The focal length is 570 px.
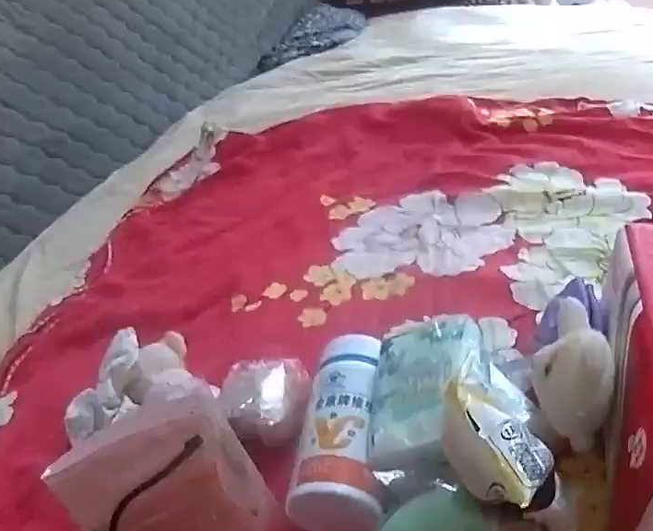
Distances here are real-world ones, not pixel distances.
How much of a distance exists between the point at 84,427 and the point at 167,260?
0.246m

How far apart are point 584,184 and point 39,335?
0.570 m

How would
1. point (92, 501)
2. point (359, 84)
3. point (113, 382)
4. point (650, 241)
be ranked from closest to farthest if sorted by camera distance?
1. point (92, 501)
2. point (650, 241)
3. point (113, 382)
4. point (359, 84)

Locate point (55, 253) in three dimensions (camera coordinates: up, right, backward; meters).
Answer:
(0.037, -0.370, -0.717)

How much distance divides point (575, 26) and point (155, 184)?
3.689 feet

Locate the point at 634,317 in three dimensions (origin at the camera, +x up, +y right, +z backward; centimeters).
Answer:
(-1.9, 14.0, -23.5)

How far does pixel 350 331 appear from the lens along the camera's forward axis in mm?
403

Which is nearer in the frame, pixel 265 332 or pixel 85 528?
pixel 85 528

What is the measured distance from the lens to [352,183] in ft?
2.075

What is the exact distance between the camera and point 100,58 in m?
0.987

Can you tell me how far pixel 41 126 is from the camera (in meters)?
0.851

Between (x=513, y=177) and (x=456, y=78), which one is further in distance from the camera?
(x=456, y=78)

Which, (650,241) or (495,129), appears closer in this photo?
(650,241)

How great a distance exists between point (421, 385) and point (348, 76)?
95.2 centimetres

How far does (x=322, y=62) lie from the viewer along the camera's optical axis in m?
1.275

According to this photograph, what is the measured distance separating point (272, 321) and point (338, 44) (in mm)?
1233

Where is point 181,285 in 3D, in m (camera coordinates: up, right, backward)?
(-0.013, -0.137, -0.526)

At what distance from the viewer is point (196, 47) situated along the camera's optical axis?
4.147ft

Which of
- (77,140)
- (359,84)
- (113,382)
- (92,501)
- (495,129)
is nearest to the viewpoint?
(92,501)

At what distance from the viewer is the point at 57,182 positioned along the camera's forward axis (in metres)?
0.872

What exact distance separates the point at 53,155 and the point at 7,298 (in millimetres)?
325

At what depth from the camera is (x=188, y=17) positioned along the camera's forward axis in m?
1.243

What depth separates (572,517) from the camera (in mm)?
236
